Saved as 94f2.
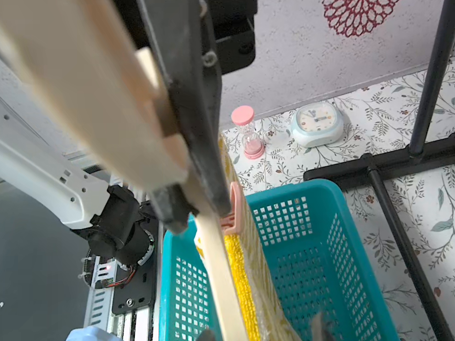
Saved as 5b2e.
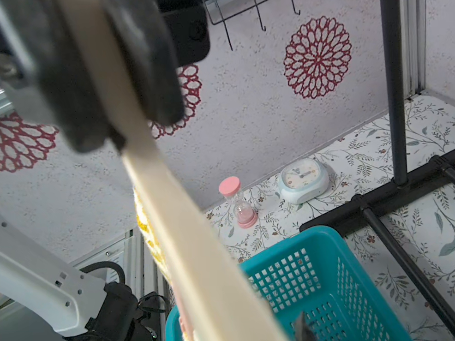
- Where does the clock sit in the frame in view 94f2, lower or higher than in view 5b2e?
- Higher
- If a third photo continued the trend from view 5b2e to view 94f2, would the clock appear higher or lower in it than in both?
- Higher
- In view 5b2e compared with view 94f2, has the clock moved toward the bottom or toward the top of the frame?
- Toward the bottom
